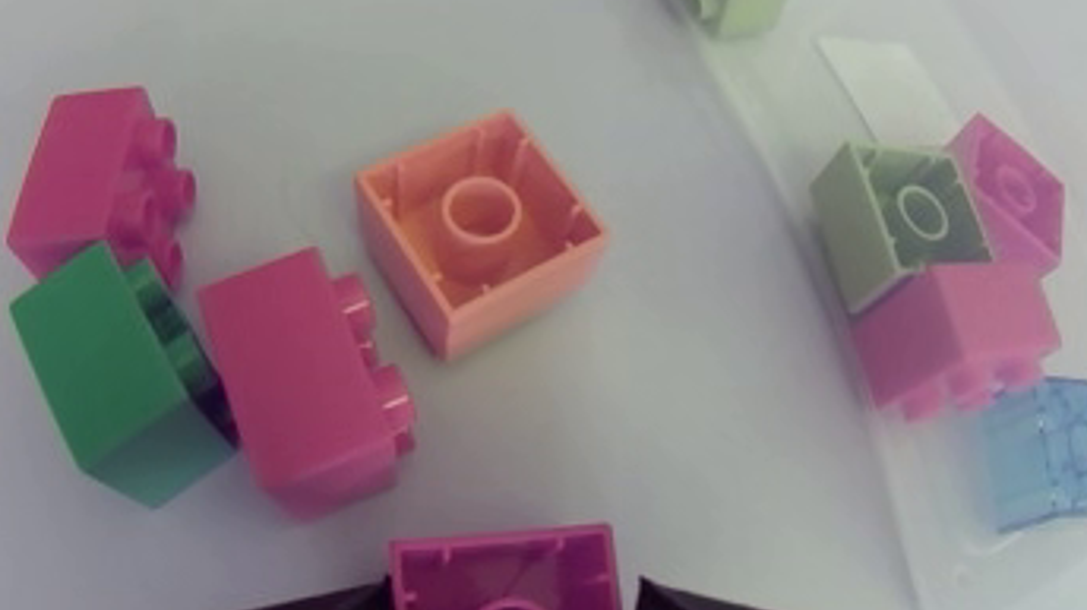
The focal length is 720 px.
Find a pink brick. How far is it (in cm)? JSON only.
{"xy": [317, 402], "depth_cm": 9.2}
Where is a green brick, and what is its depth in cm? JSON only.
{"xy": [115, 352], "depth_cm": 8.9}
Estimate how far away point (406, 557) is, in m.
0.112
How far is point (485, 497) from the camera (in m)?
0.124
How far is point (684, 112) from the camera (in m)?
0.158
